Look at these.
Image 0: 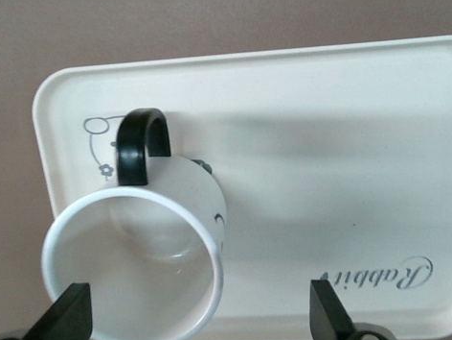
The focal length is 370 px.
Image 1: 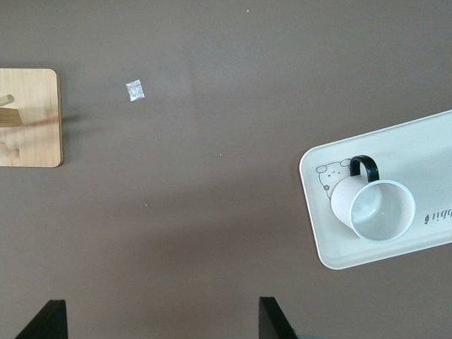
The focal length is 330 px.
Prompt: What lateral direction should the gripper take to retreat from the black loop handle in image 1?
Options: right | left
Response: left

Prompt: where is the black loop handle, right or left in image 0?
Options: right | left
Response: left

